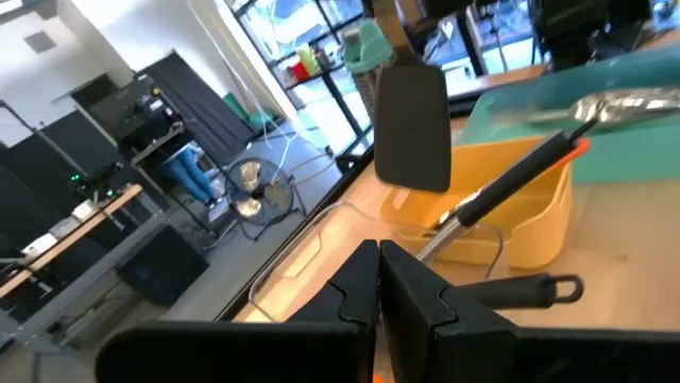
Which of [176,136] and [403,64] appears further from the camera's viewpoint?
[176,136]

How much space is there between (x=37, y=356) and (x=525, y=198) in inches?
165.59

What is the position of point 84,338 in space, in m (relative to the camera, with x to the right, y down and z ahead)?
(-2.161, 1.201, 2.839)

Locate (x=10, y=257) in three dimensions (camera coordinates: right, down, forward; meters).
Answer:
(-2.444, 0.462, 2.500)

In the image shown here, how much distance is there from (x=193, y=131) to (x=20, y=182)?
1.465 m

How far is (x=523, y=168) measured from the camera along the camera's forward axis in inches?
11.65

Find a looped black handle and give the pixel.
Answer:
[537,285]

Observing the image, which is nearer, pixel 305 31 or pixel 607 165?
pixel 607 165

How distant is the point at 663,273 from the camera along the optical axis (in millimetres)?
288

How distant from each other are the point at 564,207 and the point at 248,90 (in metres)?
5.222

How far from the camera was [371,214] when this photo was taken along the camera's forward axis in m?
0.598

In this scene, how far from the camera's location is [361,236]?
561 mm

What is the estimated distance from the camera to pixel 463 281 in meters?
0.387

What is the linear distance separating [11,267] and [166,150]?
1.349 m

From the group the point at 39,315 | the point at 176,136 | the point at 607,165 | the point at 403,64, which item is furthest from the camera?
the point at 176,136

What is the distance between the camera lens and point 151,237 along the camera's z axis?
2665 millimetres

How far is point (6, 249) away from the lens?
2.596m

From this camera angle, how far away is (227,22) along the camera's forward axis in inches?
177.90

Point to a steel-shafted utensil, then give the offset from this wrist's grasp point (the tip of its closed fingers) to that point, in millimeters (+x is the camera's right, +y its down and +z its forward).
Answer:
(499,192), offset (120, -21, 176)
